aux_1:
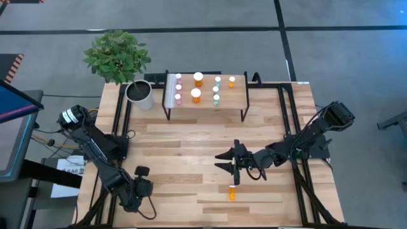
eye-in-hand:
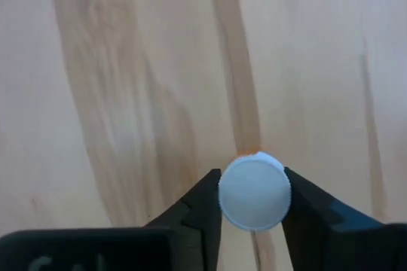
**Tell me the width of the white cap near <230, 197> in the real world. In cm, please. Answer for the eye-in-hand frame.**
2.6 cm

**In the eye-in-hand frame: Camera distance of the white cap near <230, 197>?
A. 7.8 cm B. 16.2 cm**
A

